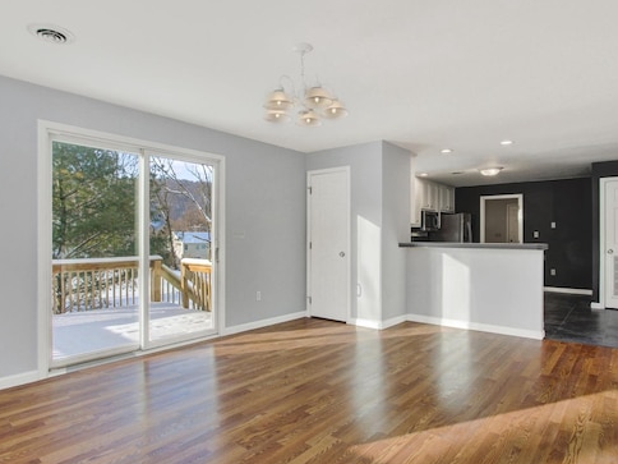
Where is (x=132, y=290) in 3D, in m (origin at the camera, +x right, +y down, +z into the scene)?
(-1.71, 0.57, 3.89)

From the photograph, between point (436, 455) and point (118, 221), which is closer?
point (436, 455)

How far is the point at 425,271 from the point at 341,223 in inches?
50.6

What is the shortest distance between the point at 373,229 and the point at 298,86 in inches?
94.2

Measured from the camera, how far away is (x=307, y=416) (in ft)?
8.64

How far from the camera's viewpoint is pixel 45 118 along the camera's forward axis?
326cm

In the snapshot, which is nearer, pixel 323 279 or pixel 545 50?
pixel 545 50

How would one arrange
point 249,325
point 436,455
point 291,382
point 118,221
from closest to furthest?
1. point 436,455
2. point 291,382
3. point 118,221
4. point 249,325

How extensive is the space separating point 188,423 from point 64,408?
0.92 m

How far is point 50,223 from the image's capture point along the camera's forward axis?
130 inches

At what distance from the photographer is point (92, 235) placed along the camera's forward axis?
143 inches

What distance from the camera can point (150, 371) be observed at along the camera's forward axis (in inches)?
136

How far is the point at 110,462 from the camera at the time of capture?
6.79ft

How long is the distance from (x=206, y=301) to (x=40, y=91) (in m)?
2.59

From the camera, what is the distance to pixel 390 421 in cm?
257

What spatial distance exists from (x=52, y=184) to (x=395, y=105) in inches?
120

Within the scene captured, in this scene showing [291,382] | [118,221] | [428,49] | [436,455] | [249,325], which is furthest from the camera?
[249,325]

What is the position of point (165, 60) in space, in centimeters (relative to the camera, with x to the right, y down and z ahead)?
(-98, -117, 278)

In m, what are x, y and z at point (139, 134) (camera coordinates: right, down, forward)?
(-1.63, -0.93, 3.91)

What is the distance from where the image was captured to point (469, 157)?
623 cm

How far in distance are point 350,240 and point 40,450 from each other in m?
3.88

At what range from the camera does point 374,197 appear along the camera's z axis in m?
5.12

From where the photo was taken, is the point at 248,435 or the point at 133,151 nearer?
the point at 248,435
